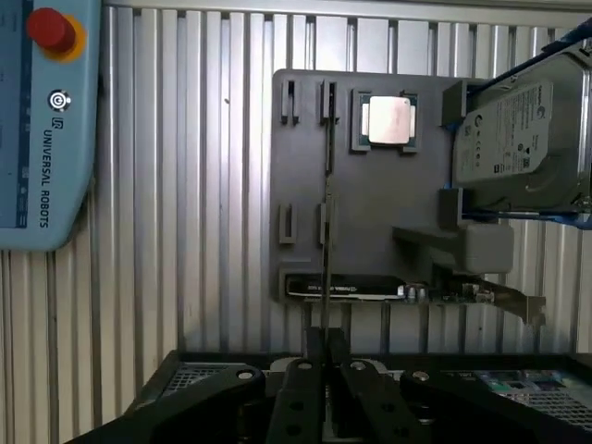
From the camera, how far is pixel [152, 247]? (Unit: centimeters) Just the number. 34.1
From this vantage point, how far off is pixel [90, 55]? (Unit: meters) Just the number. 0.292
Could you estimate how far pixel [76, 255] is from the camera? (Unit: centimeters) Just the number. 33.7
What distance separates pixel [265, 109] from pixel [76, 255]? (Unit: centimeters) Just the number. 22.4
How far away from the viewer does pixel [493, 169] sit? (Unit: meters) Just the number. 0.284
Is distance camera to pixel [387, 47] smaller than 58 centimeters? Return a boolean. True
